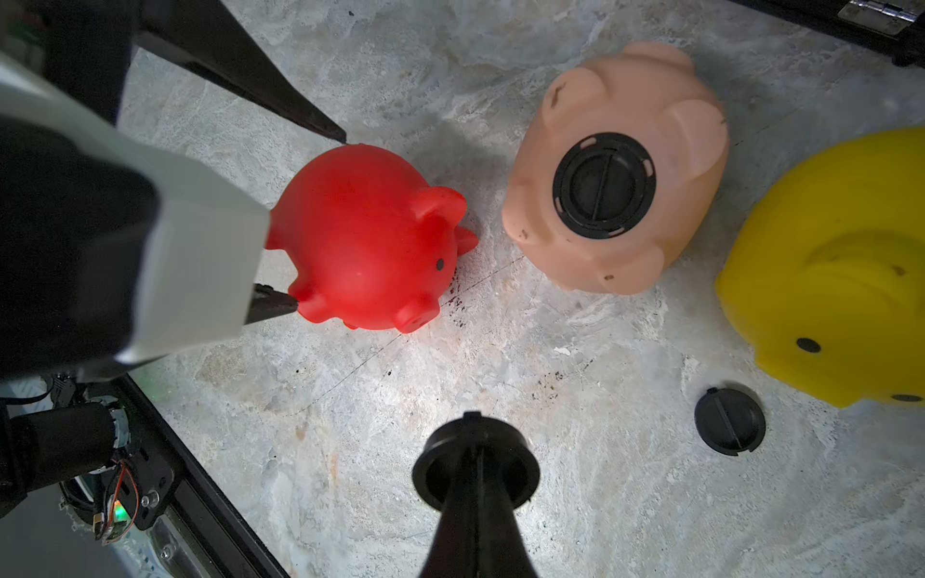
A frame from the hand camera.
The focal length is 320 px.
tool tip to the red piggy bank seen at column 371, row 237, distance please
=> 12 cm from the fingertips.
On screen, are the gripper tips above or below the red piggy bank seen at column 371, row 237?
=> The gripper tips appear below the red piggy bank seen at column 371, row 237 in the photo.
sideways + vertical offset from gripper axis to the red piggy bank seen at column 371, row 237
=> Move the gripper 5 cm to the left and 3 cm up.
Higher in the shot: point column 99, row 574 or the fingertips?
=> In the shot, the fingertips appear higher than point column 99, row 574.
